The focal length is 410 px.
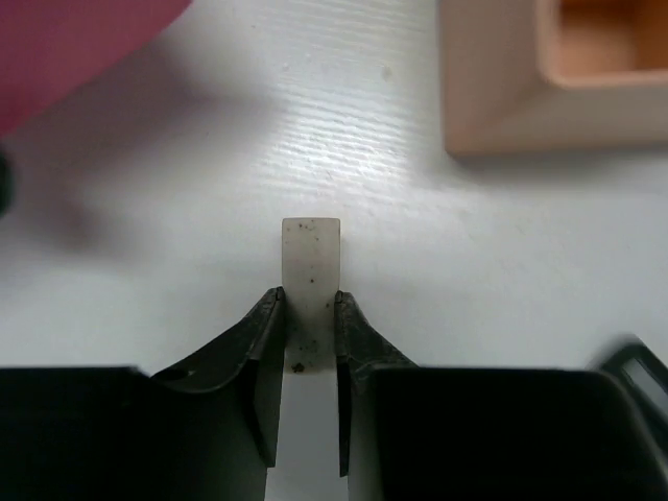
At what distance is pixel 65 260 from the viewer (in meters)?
0.185

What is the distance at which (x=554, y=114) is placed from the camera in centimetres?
11.4

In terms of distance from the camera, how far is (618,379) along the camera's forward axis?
171 mm

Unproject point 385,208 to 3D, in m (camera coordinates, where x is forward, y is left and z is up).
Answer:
(0.180, -0.026, 0.020)

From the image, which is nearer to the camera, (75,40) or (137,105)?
(75,40)

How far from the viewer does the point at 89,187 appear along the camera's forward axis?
183mm

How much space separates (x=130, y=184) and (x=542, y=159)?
0.182 meters

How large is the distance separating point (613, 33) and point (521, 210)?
8.3 cm

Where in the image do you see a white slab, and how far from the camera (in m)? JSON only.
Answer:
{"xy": [311, 252], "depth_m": 0.151}

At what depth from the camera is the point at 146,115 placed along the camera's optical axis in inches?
7.10

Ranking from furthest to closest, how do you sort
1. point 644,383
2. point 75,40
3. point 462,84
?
1. point 644,383
2. point 462,84
3. point 75,40

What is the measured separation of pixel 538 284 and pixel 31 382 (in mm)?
188

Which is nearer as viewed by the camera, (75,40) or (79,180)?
(75,40)

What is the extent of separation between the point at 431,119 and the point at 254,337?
5.05 inches

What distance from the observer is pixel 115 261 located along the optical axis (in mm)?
184

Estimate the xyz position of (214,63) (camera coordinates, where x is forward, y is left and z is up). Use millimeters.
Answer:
(178, 49, 84)

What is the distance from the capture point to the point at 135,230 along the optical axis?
0.601 feet

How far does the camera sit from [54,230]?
0.605 ft
